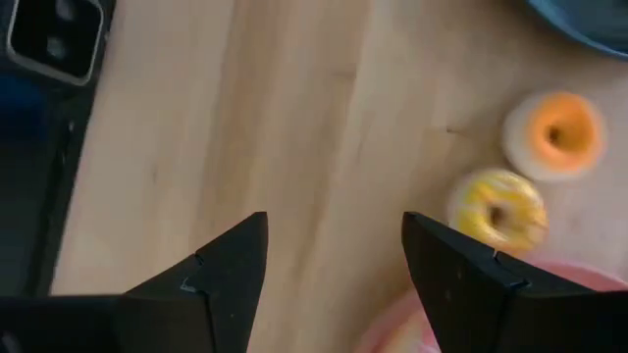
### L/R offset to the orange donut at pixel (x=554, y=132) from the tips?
11.3 centimetres right

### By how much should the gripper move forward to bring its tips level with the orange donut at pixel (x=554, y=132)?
6.3 centimetres

